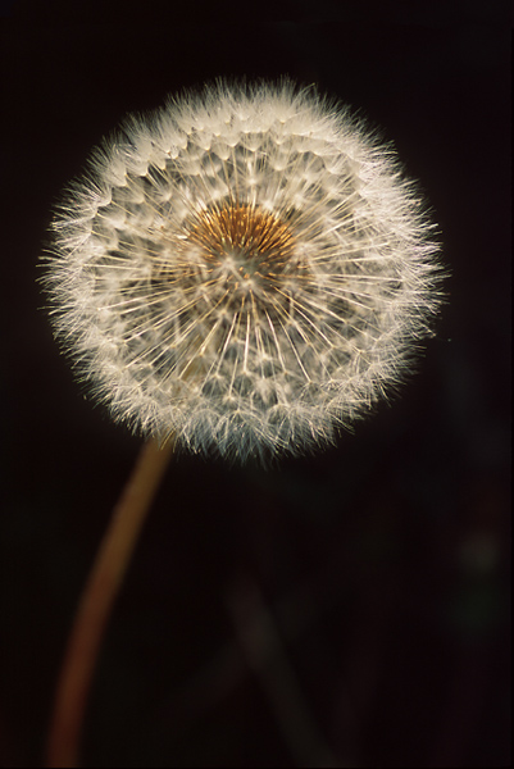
For the white fluffy sphere at (241, 272), the width is 4.4 cm.
To fit around the golden center of seed head at (244, 241), the fingers should spread 1.2 cm.
The dandelion stem at (100, 604) is approximately 0.4 cm in width.
